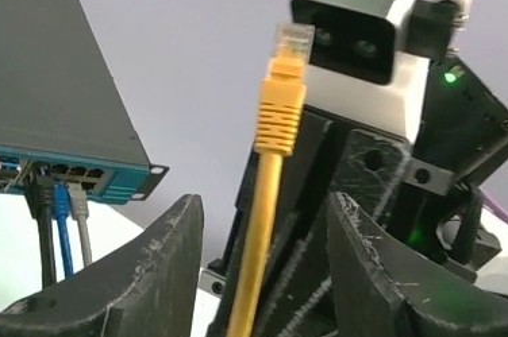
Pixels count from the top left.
- the yellow plug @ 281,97 axial distance ahead of gripper: 3 cm
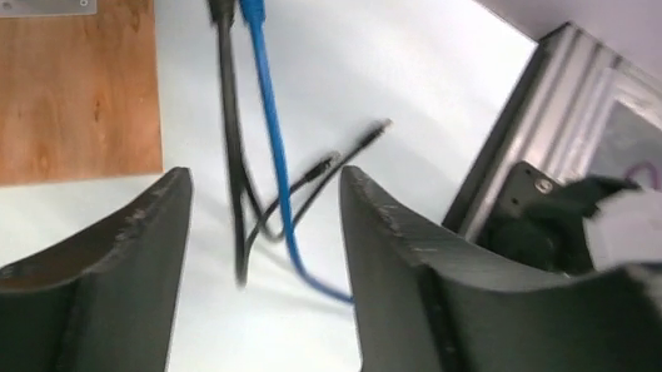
- the brown wooden board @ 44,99 axial distance ahead of gripper: 24 cm
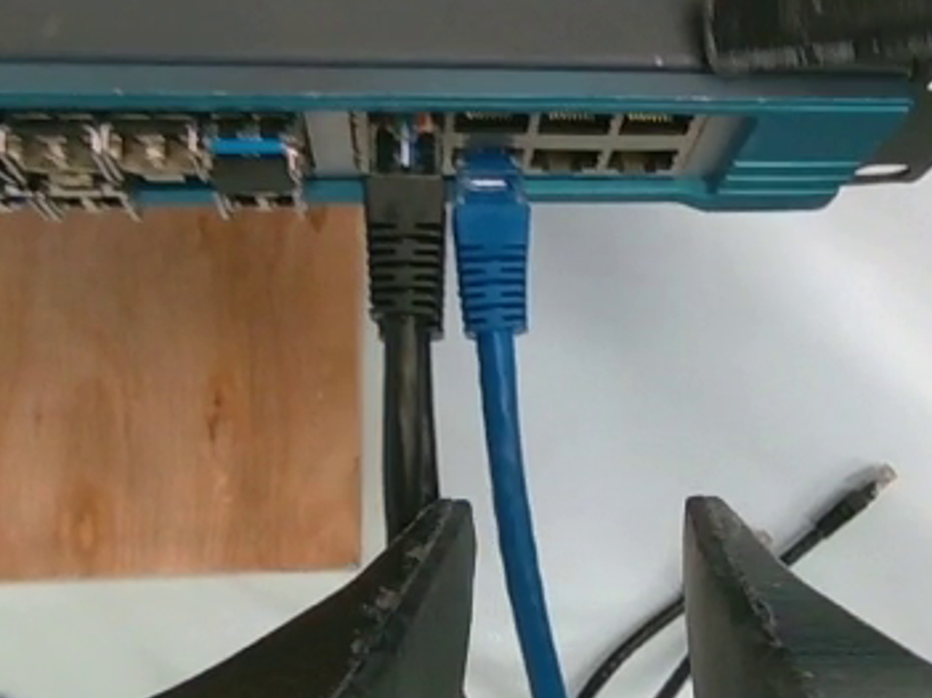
- the brown wooden board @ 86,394 axial distance ahead of gripper: 19 cm
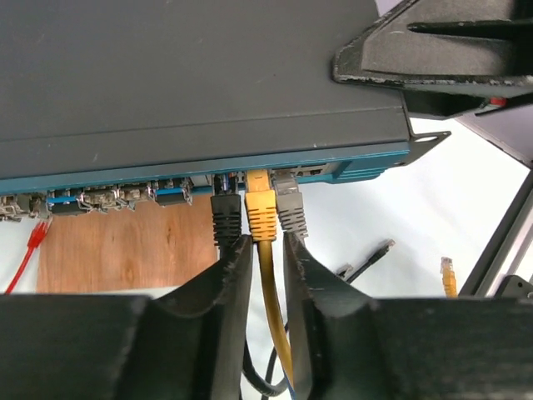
- the red plug @ 39,232 axial distance ahead of gripper: 15 cm
